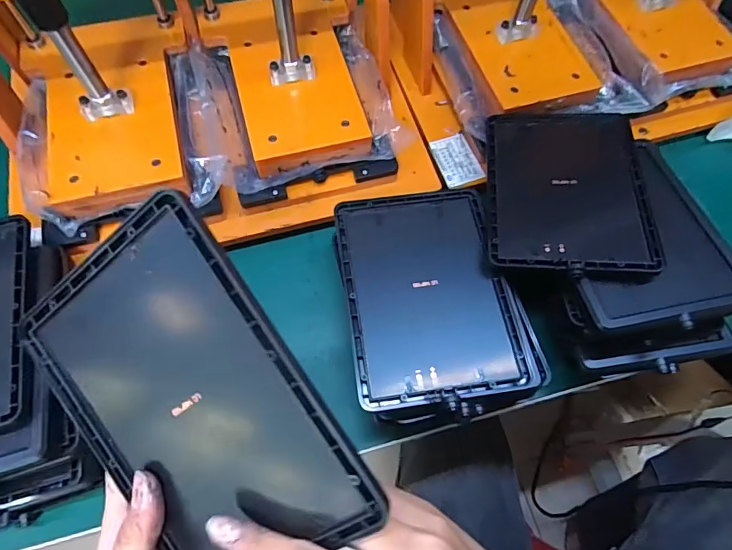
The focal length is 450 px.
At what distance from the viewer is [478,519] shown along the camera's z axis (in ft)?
1.59

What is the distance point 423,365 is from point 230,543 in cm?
16.2

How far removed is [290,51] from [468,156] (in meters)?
0.19

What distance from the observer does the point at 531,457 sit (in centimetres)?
102.6

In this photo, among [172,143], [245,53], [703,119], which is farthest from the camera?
[703,119]

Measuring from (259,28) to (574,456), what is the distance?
1033mm

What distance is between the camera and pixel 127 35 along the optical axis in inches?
16.46

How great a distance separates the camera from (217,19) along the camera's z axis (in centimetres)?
43.5

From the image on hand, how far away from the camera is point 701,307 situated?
1.009 ft

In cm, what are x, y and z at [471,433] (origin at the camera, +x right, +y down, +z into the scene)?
(12.8, 19.2, 54.2)

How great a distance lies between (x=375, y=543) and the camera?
0.626ft

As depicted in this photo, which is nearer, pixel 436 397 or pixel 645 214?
pixel 436 397

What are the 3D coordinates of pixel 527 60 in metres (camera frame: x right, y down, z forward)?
(0.155, -0.204, 0.429)

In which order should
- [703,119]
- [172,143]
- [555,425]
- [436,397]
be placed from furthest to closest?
[555,425] → [703,119] → [172,143] → [436,397]

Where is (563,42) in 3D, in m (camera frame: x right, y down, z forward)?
(0.193, -0.227, 0.438)

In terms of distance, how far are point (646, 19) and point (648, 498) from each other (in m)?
0.59

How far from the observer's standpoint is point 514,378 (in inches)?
11.94

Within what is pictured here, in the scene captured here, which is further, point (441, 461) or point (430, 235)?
point (441, 461)

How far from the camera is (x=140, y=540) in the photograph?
20.2cm

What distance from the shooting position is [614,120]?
0.38m

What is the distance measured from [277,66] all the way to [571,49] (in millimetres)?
282

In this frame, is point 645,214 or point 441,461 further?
point 441,461

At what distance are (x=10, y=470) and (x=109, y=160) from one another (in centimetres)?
23.3
